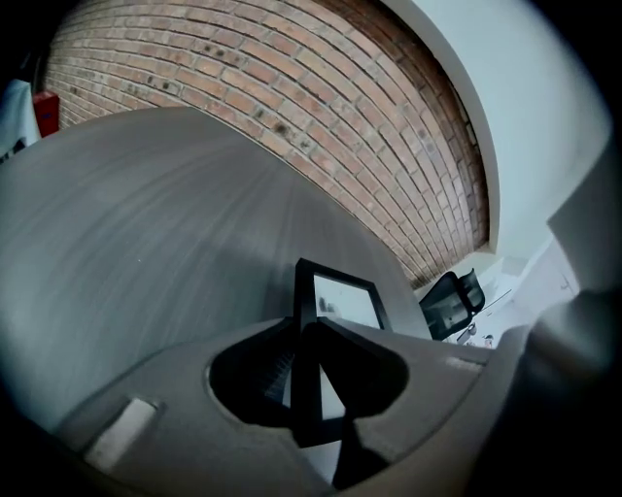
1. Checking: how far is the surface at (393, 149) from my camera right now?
45.6 cm
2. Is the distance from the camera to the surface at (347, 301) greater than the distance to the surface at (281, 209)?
No
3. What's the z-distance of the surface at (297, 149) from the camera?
47.1 cm
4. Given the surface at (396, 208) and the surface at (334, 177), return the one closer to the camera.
The surface at (334, 177)
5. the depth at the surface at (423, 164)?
47.9 cm
